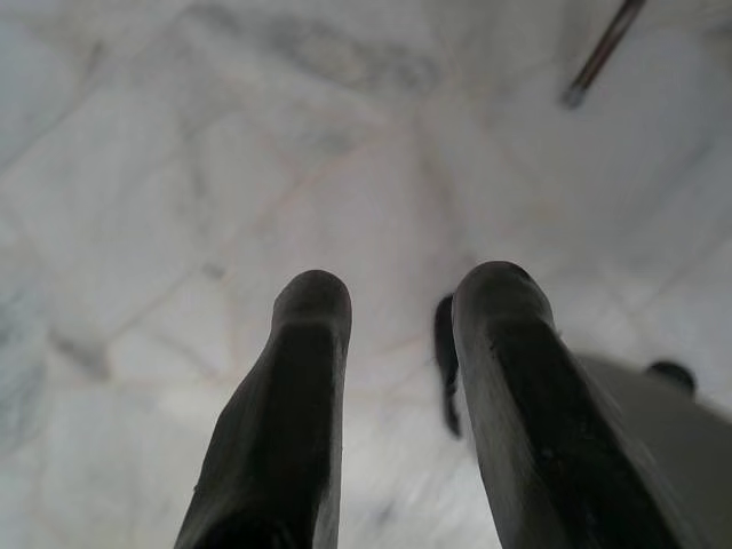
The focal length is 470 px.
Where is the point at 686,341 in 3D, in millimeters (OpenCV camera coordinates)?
(394, 86, 579)

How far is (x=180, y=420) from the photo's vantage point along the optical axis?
2.041ft

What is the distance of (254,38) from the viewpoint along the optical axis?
0.627 m

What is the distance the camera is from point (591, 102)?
59.4 centimetres

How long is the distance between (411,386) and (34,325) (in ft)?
1.708

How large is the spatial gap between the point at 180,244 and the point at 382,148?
0.300m

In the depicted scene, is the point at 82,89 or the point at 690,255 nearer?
the point at 690,255

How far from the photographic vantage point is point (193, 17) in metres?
0.636

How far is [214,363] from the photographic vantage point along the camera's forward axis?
2.039 ft

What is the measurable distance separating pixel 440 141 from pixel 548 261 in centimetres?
20.7

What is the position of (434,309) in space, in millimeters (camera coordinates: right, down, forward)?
(82, 48, 603)

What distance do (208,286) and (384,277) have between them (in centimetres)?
23.6

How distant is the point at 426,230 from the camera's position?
0.606 m

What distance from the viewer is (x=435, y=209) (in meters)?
0.605

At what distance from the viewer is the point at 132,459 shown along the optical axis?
0.625m

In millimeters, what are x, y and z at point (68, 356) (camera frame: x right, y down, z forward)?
(-413, 115, 635)

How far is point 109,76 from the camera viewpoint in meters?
0.649

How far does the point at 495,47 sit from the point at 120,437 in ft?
2.352

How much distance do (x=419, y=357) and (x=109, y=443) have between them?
0.434m
